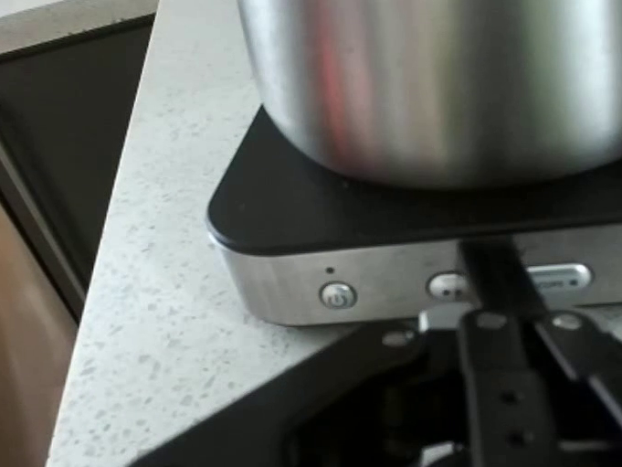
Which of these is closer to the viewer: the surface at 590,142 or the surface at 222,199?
the surface at 590,142
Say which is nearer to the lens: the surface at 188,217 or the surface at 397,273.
the surface at 397,273
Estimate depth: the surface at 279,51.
7.2 in
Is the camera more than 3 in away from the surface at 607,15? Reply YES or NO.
YES
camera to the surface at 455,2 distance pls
5.8 in
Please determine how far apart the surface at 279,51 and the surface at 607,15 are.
3.3 in
